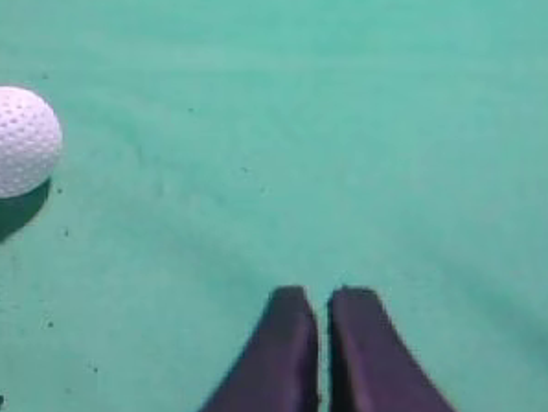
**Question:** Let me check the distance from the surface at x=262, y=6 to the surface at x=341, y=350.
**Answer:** 309 millimeters.

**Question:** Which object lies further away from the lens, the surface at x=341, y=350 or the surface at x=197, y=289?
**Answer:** The surface at x=197, y=289.

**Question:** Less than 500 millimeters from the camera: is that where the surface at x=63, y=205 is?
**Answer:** Yep.

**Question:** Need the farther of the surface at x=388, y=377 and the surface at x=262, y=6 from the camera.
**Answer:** The surface at x=262, y=6.

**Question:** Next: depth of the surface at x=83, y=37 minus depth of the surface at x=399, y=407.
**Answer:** 296 millimeters.

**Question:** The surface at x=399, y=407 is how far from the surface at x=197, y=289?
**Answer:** 199 millimeters.

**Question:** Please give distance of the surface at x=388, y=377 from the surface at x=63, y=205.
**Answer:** 238 millimeters.

